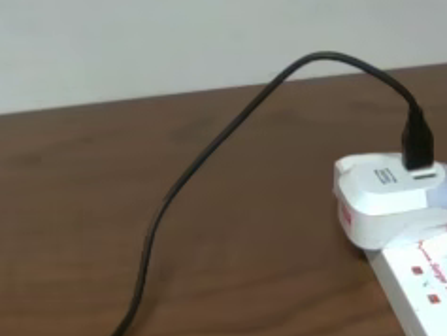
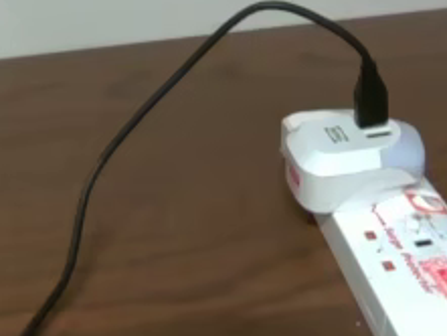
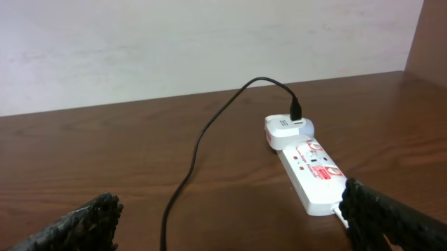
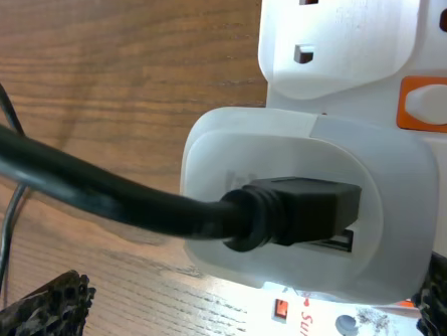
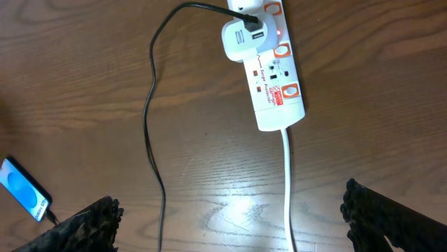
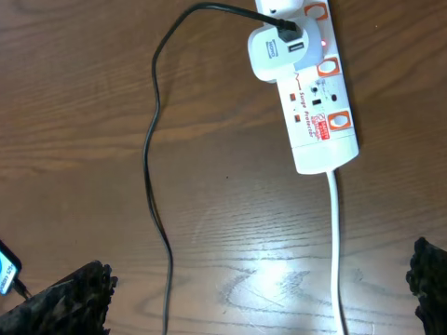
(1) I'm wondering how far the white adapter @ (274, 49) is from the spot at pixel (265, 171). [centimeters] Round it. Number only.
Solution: 14
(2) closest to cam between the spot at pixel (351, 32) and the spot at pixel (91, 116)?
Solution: spot at pixel (351, 32)
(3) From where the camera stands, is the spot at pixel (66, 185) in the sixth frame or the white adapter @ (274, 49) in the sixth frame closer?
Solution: white adapter @ (274, 49) in the sixth frame
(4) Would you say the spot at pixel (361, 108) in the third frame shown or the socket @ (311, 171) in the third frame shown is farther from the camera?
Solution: spot at pixel (361, 108) in the third frame shown
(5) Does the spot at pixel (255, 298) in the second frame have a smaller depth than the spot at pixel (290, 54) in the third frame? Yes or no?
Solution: Yes.
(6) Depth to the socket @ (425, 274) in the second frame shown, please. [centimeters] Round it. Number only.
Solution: 31
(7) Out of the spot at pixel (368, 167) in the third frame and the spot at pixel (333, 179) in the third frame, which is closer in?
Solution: spot at pixel (333, 179) in the third frame
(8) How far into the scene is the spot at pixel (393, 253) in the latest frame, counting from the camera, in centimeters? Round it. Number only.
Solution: 31
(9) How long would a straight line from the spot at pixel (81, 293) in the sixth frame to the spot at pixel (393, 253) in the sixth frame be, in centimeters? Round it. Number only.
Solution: 32
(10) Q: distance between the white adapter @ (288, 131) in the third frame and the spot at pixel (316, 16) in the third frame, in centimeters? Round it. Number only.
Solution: 37
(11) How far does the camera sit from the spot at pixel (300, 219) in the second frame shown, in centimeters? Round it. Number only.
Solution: 38
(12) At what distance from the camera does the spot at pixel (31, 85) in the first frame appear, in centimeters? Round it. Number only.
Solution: 60
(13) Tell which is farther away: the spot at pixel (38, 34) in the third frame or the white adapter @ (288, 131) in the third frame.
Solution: spot at pixel (38, 34) in the third frame
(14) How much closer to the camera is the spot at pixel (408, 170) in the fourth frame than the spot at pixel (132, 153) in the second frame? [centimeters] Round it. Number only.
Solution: 38
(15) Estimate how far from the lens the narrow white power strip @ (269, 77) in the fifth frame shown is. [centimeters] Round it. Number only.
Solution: 30
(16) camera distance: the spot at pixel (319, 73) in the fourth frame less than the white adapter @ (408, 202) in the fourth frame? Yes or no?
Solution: No.
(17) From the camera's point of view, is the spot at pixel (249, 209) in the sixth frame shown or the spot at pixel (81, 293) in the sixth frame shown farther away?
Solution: spot at pixel (249, 209) in the sixth frame shown
